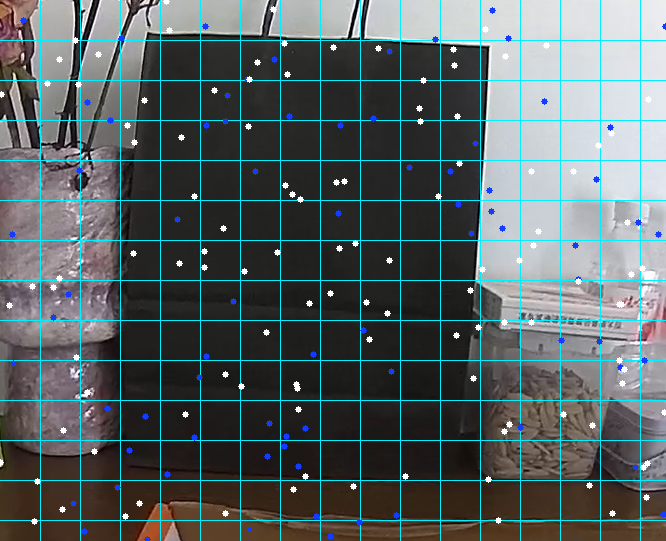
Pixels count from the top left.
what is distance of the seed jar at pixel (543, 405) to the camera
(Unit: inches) 19.7 inches
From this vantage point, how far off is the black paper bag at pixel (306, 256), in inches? 19.4 inches
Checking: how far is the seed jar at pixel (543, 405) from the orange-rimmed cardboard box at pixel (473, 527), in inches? 8.9 inches
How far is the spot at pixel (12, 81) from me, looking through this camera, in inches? 17.8 inches
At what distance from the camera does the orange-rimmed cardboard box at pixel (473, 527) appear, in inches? 11.6 inches
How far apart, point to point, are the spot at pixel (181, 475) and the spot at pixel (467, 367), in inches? 8.9 inches
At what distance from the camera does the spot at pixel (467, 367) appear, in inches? 19.6 inches
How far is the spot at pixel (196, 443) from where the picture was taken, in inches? 19.7 inches
